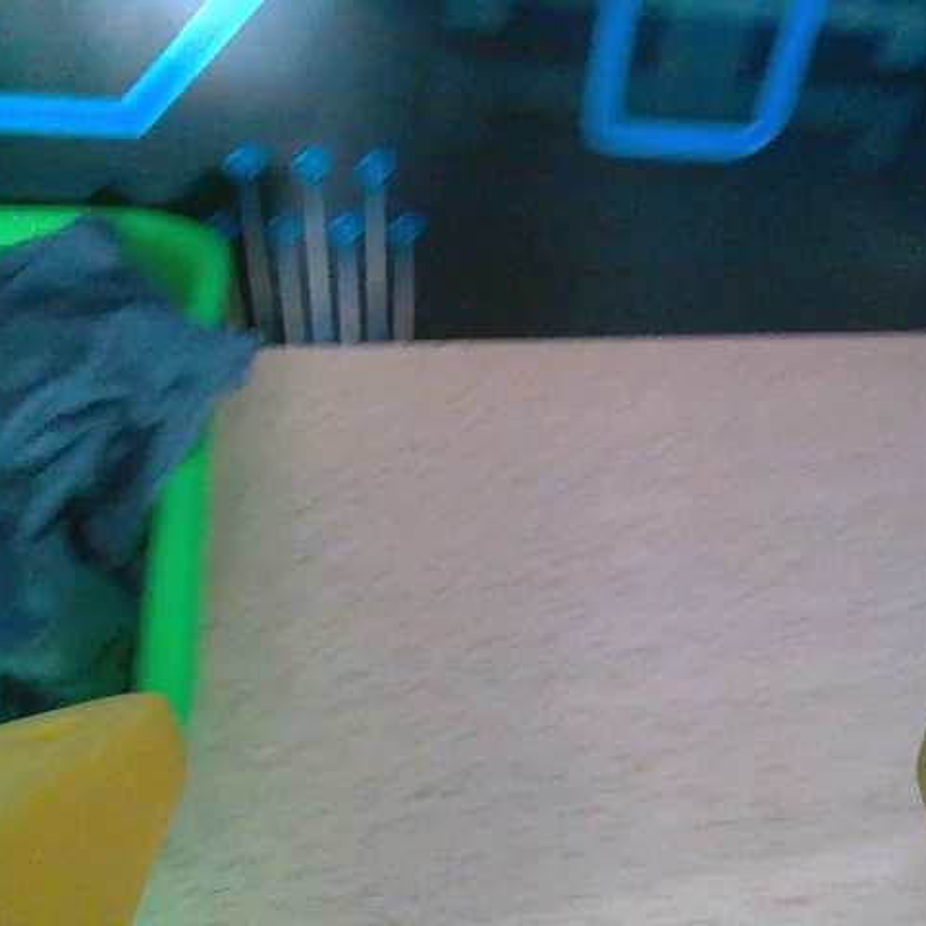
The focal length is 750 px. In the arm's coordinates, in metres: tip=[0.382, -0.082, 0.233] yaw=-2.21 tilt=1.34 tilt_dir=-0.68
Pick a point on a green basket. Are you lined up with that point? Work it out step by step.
Green basket: pixel (180, 251)
Where the gripper would land if lowered straight down: below the picture
Gap right in the picture ≈ -0.188 m
Gap up in the picture ≈ 0.333 m
Picture right, in the arm's axes = (cos(yaw), sin(yaw)) = (cos(-2.21), sin(-2.21)) = (-0.597, -0.803)
Picture up, in the arm's axes = (-sin(yaw), cos(yaw)) = (0.803, -0.597)
Move = gap right * picture right + gap up * picture up = -0.188 * (-0.597, -0.803) + 0.333 * (0.803, -0.597) = (0.380, -0.048) m
New position = tip + move = (0.382, -0.082) + (0.380, -0.048) = (0.762, -0.130) m
Distance to move = sqrt(0.380^2 + (-0.048)^2) = 0.383 m
Lined up (within 0.02 m)? 0.383 >= 0.02, so no
